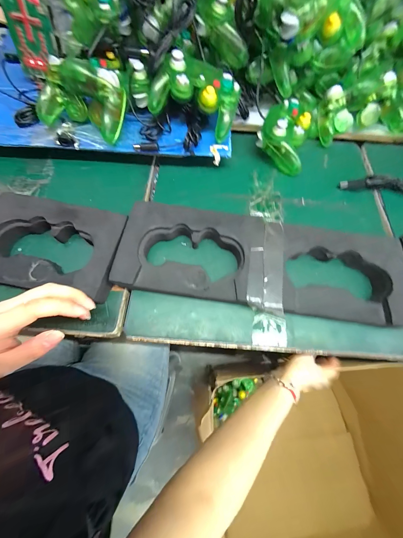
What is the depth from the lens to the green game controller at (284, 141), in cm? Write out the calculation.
Opposite edges: (296, 98), (280, 172)
Actual size across the view ≈ 13.6 cm
Size in pixels = √((296 − 280)² + (172 − 98)²) = 76 px
Focal length ≈ 200 px
Depth = focal length × actual size ÷ size in pixels = 200 × 13.6 ÷ 76 = 35.8 cm
